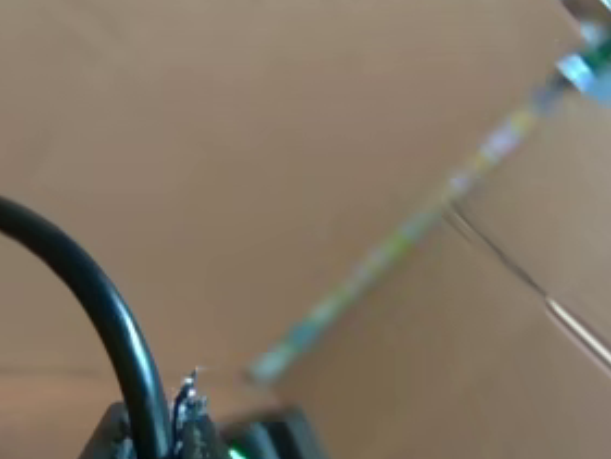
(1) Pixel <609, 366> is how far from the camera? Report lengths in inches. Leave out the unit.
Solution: 42.7
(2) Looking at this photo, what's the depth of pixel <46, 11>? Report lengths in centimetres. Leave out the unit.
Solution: 51.5
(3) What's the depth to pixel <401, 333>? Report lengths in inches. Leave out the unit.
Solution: 48.3
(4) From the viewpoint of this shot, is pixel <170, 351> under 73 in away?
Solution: Yes.
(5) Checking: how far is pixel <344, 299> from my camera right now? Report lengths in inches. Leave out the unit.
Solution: 50.4
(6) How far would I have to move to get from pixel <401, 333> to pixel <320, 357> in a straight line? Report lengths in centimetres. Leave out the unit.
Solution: 15.2
